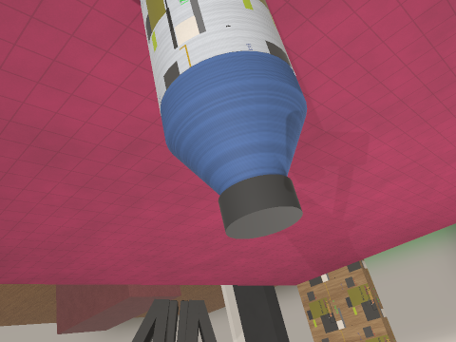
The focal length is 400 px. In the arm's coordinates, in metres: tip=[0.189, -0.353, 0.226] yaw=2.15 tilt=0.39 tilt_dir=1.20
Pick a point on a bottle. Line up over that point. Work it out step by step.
Bottle: pixel (229, 105)
Spot straight below the gripper: above the image
Offset right in the image ~ 0.029 m
Offset up in the image ~ 0.010 m (measured parallel to the ground, though from here the point appears below the landing spot)
Image right, in the arm's axes = (cos(yaw), sin(yaw)) = (cos(2.15), sin(2.15)) = (-0.547, 0.837)
Image up, in the arm's axes = (-sin(yaw), cos(yaw)) = (-0.837, -0.547)
Move = offset right * image right + offset up * image up = 0.029 * (-0.547, 0.837) + 0.010 * (-0.837, -0.547) = (-0.024, 0.019) m
New position = tip + move = (0.189, -0.353) + (-0.024, 0.019) = (0.165, -0.334) m
Distance to move = sqrt((-0.024)**2 + 0.019**2) = 0.031 m
Lined up to begin with (within 0.02 m)? 0.031 >= 0.02, so no
